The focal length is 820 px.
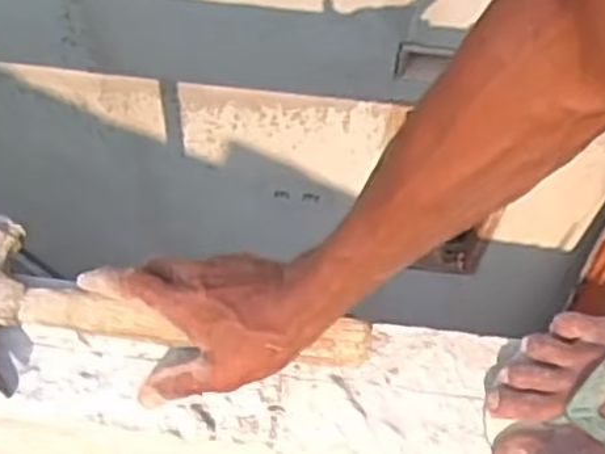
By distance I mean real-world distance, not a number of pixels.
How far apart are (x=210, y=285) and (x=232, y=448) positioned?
0.118m

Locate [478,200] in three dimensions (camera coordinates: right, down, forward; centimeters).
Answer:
(9.3, -1.4, 43.4)

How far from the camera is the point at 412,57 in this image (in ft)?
7.797

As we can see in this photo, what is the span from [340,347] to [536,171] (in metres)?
0.209

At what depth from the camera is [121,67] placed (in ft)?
8.548

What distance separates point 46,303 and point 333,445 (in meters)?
0.227

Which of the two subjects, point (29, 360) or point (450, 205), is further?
point (29, 360)

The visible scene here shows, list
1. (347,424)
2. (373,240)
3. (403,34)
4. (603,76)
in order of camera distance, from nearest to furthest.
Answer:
(603,76) < (373,240) < (347,424) < (403,34)

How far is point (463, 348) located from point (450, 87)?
25.7 cm

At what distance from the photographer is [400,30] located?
228.1cm

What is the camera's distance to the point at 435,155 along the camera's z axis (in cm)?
41.9

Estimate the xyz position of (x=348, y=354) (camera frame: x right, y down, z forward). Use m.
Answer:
(0.032, 0.089, 0.571)

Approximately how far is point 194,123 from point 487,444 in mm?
2310

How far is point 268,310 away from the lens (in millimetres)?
531

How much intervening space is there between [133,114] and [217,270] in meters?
2.335

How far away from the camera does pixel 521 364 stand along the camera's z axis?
1.883ft

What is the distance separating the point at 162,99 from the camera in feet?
8.852

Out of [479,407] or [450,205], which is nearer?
[450,205]

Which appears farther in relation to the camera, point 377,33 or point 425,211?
point 377,33

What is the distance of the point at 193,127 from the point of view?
2.791 m

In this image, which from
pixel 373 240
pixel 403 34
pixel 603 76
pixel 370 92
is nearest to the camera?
pixel 603 76

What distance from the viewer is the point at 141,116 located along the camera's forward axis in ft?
9.190

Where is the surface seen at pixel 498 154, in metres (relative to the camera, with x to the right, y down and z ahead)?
(0.097, -0.036, 0.406)
